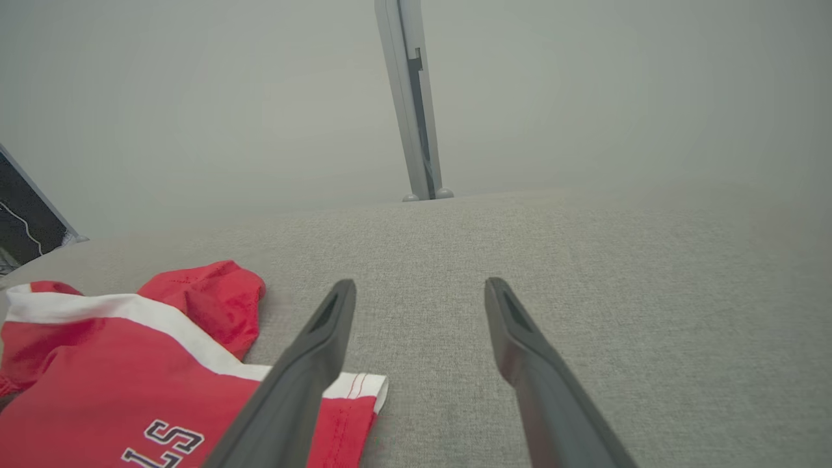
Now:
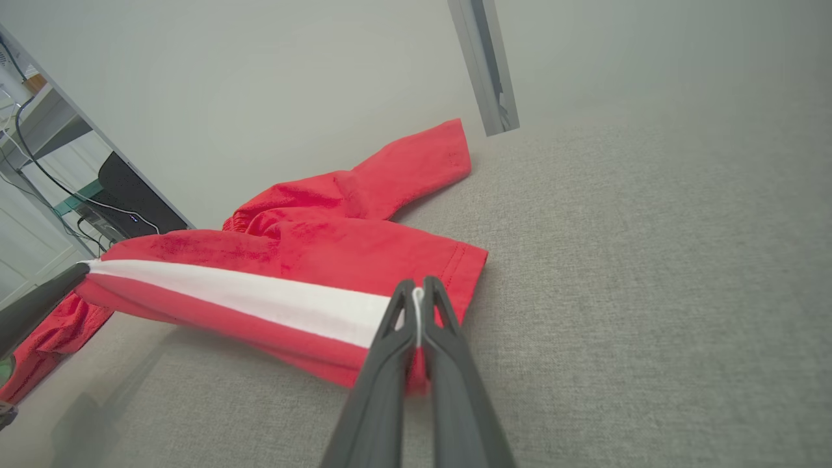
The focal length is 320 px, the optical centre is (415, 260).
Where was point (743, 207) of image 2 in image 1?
[589, 329]
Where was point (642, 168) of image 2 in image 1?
[521, 274]
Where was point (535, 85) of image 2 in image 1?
[458, 152]
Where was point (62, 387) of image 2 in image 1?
out of view
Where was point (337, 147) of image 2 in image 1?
[258, 172]
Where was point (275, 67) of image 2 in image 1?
[199, 80]
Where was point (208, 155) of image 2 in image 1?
[103, 154]
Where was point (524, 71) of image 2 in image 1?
[449, 139]
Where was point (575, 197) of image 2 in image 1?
[464, 293]
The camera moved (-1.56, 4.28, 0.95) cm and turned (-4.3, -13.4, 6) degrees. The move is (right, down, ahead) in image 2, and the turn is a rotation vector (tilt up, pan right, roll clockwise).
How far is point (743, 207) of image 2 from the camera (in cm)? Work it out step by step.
In image 1: (589, 329)
Lens distortion: too large to triangulate
Depth by eye ~ 15.8 cm
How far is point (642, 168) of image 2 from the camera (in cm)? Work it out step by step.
In image 1: (521, 274)
Lens distortion: small
Corrected for the turn = (521, 274) rotated by (4.3, 13.4, -6) degrees = (613, 233)
Parallax in y = 233 - 168 = 65 px
Pixels from centre = 233 - 260 = -27 px
Depth = (focal length * move down - pixels from centre * move ahead) / parallax = (320 * 4.28 - (-27) * 0.95) / 65 = (1369.6 - (-25.65)) / 65 = 1395.25 / 65 = 21.5 cm
